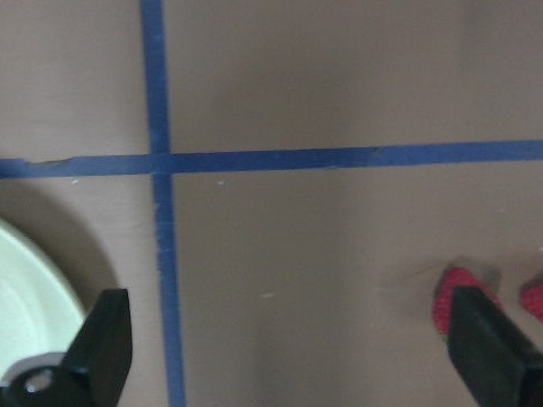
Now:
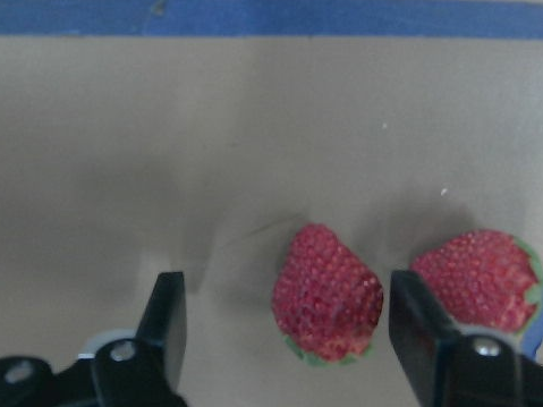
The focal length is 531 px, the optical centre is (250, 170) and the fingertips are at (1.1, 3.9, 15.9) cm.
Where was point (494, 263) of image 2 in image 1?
out of view
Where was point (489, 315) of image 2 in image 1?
out of view
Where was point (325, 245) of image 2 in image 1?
[465, 281]
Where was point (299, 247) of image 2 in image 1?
[448, 282]
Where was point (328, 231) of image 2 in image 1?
[466, 272]
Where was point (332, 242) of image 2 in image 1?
[469, 279]
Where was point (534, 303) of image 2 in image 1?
out of view
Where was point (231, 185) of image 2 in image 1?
[408, 244]
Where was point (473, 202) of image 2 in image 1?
out of view
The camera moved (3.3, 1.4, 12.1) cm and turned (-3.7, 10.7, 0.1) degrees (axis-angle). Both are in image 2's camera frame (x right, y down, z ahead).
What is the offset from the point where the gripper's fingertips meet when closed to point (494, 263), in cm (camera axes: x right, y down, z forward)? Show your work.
Match in image 1: out of view, so can't triangulate
Depth by eye ≈ 15.1 cm
Right of the camera = (x - centre x) * depth / focal length = (494 - 250) * 15.1 / 531 = 6.9 cm
Down from the camera = (y - centre y) * depth / focal length = (263 - 170) * 15.1 / 531 = 2.6 cm
Offset = (right, down, depth) - fingertips = (6.9, 2.6, 15.1) - (1.1, 3.9, 15.9) = (5.8, -1.3, -0.8) cm
Between the fingers? no
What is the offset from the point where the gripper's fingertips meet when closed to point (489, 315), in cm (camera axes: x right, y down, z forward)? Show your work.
Match in image 1: out of view, so can't triangulate
Depth by eye ≈ 15.1 cm
Right of the camera = (x - centre x) * depth / focal length = (489 - 250) * 15.1 / 531 = 6.8 cm
Down from the camera = (y - centre y) * depth / focal length = (315 - 170) * 15.1 / 531 = 4.1 cm
Offset = (right, down, depth) - fingertips = (6.8, 4.1, 15.1) - (1.1, 3.9, 15.9) = (5.7, 0.2, -0.8) cm
Between the fingers? no
